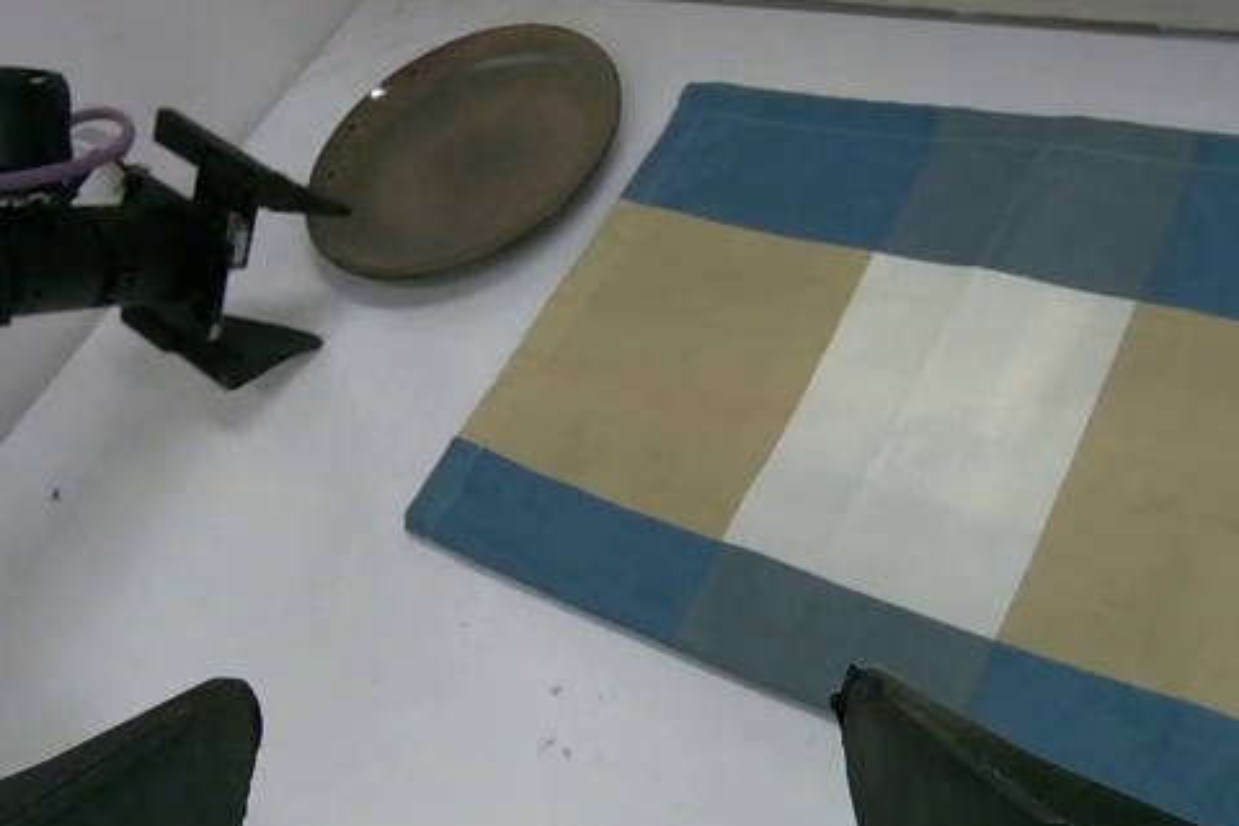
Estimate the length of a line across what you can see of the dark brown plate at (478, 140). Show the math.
Actual size ≈ 24.0 cm
Edges: (316, 245), (608, 59)
Apparent size = sqrt((608 - 316)^2 + (245 - 59)^2) = 346 px
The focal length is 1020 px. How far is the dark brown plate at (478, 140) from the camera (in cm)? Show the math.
Depth = focal length * actual size / apparent size = 1020 * 24.0 / 346 = 70.8 cm
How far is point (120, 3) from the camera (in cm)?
74.5
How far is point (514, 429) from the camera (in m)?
0.592
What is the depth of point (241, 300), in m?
0.748
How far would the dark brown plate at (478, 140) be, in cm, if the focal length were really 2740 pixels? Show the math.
Depth = focal length * actual size / apparent size = 2740 * 24.0 / 346 = 190.1 cm
